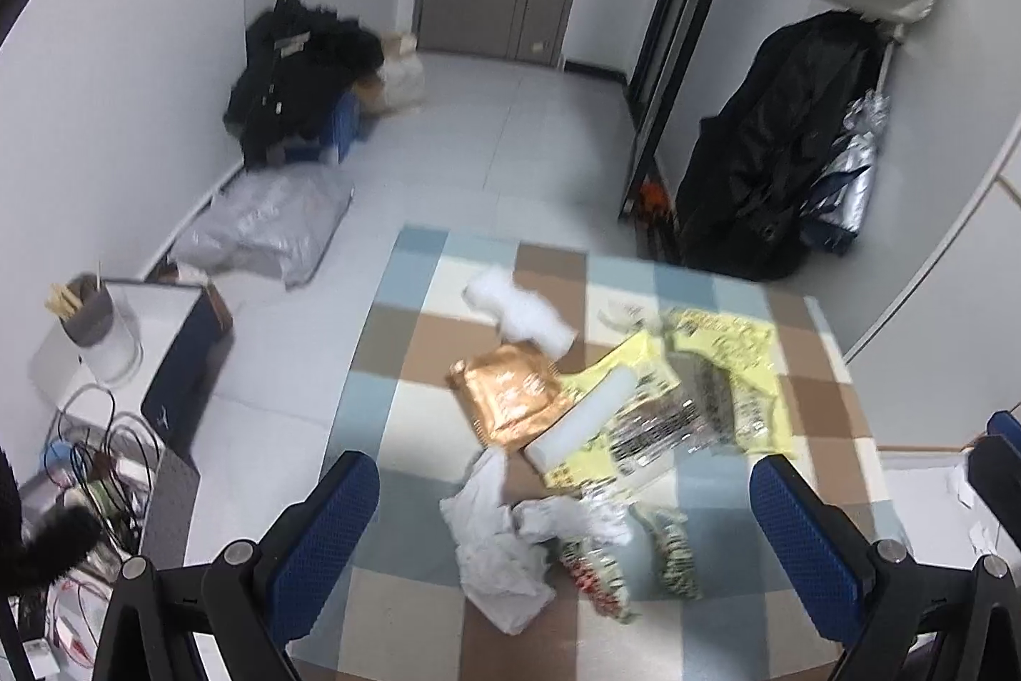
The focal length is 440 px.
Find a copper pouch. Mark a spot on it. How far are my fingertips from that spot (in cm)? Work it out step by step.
Where the fingertips would meet: pixel (560, 450), depth ≈ 13.1 cm
Copper pouch: pixel (509, 389), depth ≈ 26.7 cm
Forward = object depth − fingertip depth = 26.7 − 13.1 = 13.6 cm
Right of the fingertips ≈ -3.1 cm
Down from the fingertips ≈ -0.2 cm
Straight-line distance = √(forward² + right² + down²) = √(13.6² + (-3.1)² + (-0.2)²) = 14.0 cm
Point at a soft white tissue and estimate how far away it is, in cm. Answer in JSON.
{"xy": [500, 569], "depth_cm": 19.8}
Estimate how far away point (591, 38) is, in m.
2.00
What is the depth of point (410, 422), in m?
0.26
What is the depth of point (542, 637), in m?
0.20
